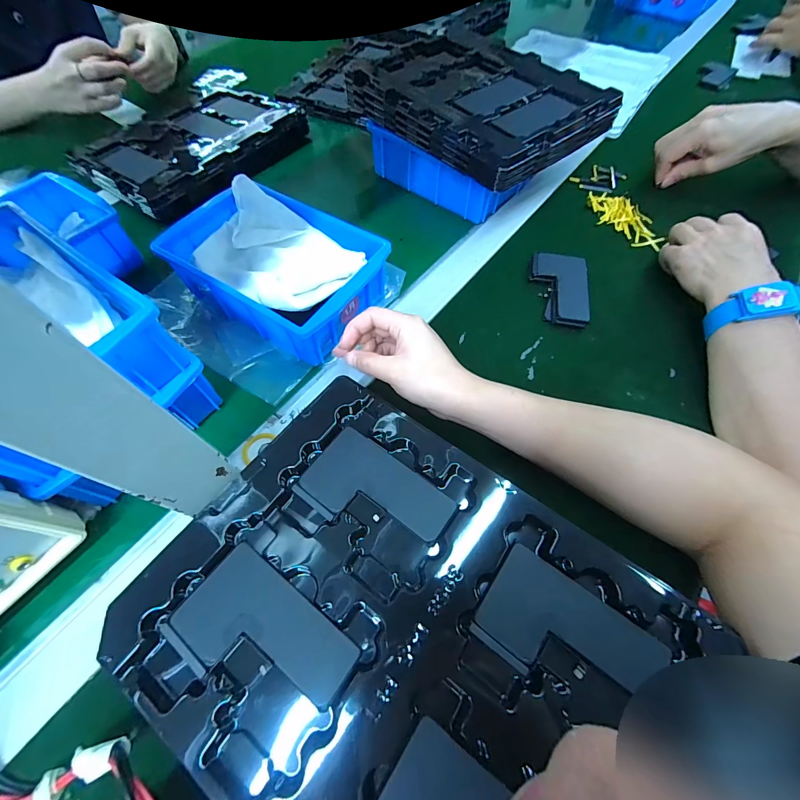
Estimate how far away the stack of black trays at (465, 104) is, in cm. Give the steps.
Edge pixels: (363, 59), (577, 149)
Actual size ~ 29.5 cm
Size in pixels = sqrt((577 - 363)**2 + (149 - 59)**2) = 232 px
Focal length ~ 360 px
Depth = focal length * actual size / size in pixels = 360 * 29.5 / 232 = 45.8 cm
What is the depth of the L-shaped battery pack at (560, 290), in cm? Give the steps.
Edge pixels: (559, 254), (559, 325)
Actual size ~ 7.9 cm
Size in pixels = 325 - 254 = 71 px
Depth = focal length * actual size / size in pixels = 360 * 7.9 / 71 = 40.1 cm
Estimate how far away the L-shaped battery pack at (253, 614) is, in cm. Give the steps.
Edge pixels: (201, 583), (331, 703)
Actual size ~ 9.7 cm
Size in pixels = sqrt((331 - 201)**2 + (703 - 583)**2) = 177 px
Depth = focal length * actual size / size in pixels = 360 * 9.7 / 177 = 19.7 cm
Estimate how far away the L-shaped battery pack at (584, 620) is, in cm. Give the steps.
Edge pixels: (492, 581), (639, 686)
Actual size ~ 10.1 cm
Size in pixels = sqrt((639 - 492)**2 + (686 - 581)**2) = 181 px
Depth = focal length * actual size / size in pixels = 360 * 10.1 / 181 = 20.1 cm
